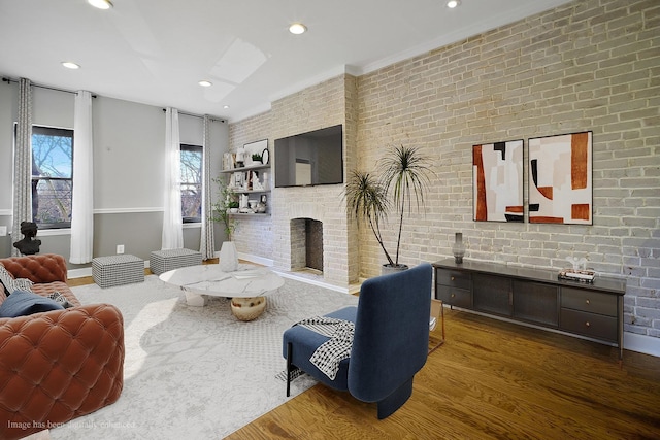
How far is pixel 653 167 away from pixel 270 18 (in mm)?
3511

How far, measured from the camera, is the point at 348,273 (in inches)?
172

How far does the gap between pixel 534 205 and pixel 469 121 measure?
3.58 feet

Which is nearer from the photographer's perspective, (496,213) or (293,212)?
(496,213)

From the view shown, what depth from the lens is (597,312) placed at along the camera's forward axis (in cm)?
240

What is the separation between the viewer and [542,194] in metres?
2.97

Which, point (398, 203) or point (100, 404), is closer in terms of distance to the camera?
point (100, 404)

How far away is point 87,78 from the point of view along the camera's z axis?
4.59 meters

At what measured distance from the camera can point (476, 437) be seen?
167 cm

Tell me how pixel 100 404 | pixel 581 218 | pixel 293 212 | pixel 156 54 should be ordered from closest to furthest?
pixel 100 404
pixel 581 218
pixel 156 54
pixel 293 212

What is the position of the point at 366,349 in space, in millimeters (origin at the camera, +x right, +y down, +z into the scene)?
(171, 608, 1494)

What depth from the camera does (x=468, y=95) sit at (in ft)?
11.2

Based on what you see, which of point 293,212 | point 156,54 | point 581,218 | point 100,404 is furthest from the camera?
point 293,212

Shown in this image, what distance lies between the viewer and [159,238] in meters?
6.03

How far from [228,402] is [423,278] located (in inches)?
55.1

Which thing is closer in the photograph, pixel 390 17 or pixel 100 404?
pixel 100 404

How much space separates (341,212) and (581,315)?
2.77 metres

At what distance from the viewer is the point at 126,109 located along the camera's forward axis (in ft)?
18.3

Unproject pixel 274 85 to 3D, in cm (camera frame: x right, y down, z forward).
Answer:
(-85, -209, 494)

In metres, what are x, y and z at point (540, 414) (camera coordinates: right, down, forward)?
(1.22, 1.13, 1.85)

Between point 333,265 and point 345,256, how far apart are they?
0.29 meters

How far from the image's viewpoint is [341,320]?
220cm

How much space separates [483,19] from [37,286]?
205 inches
